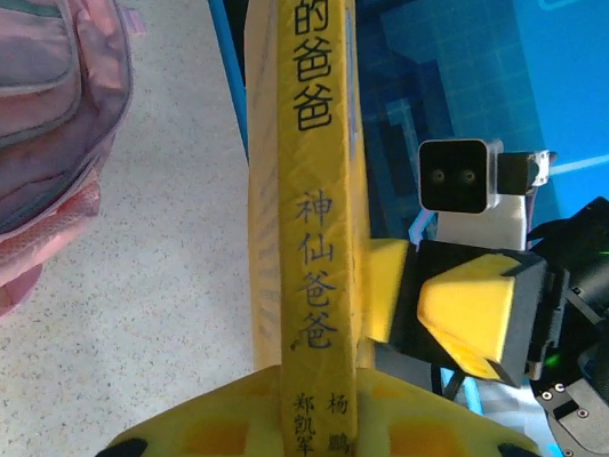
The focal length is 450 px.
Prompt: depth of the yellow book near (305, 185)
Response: About 0.068m.

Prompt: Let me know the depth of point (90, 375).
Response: About 0.347m.

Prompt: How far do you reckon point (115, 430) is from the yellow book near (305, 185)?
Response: About 0.366m.

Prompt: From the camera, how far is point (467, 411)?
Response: About 0.070m.

